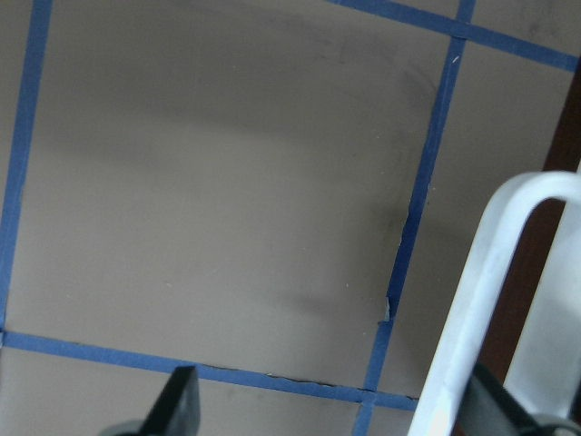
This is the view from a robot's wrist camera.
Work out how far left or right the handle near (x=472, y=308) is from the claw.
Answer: right: 2.0 inches
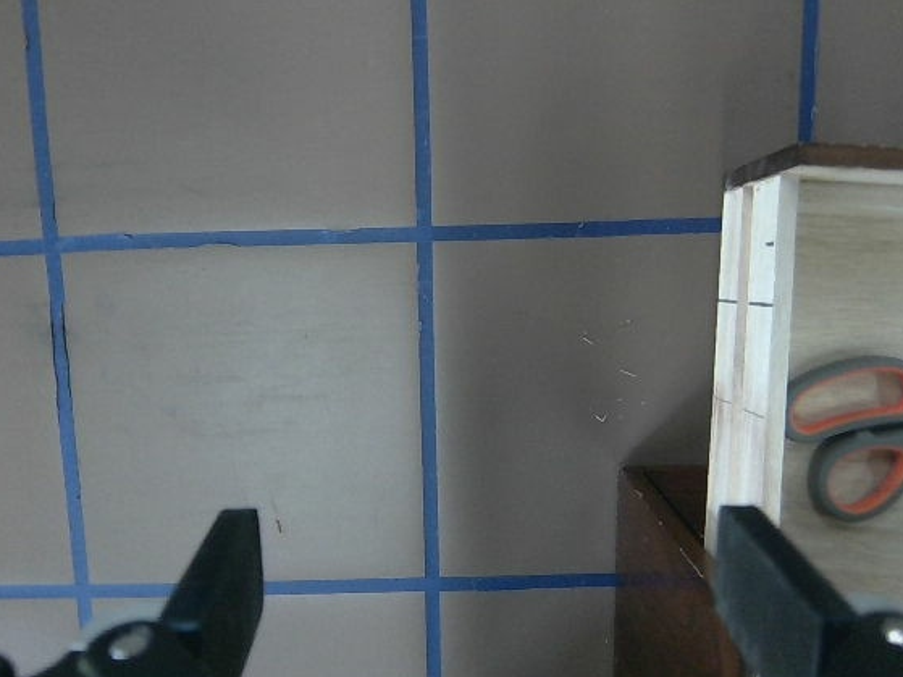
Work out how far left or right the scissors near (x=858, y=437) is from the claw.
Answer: right: 8.1 inches
